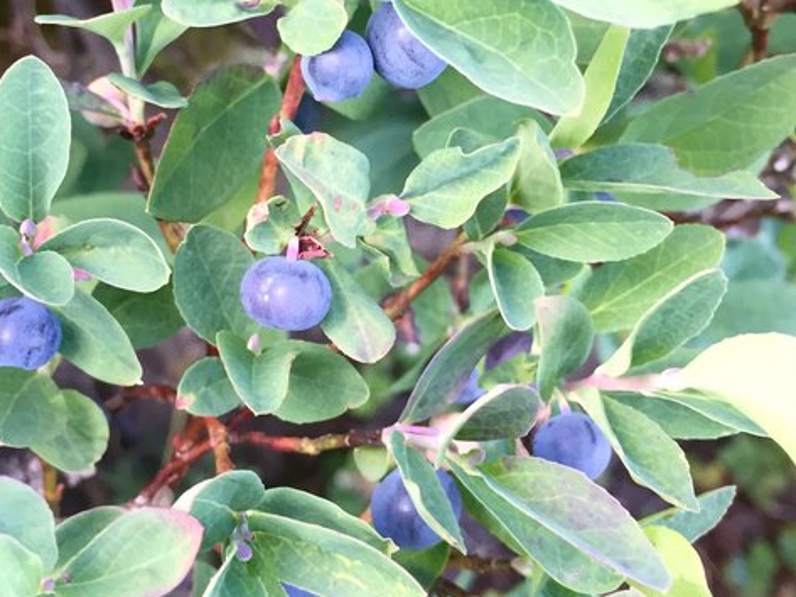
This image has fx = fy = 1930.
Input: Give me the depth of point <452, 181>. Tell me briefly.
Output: Somewhere near 17.9 centimeters.
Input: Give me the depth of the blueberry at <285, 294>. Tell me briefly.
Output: Somewhere near 17.7 centimeters.
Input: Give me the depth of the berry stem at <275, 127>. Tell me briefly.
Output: Somewhere near 19.6 centimeters.
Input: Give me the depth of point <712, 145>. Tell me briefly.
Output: Somewhere near 21.9 centimeters.
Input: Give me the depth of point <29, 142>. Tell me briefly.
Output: Somewhere near 18.5 centimeters.
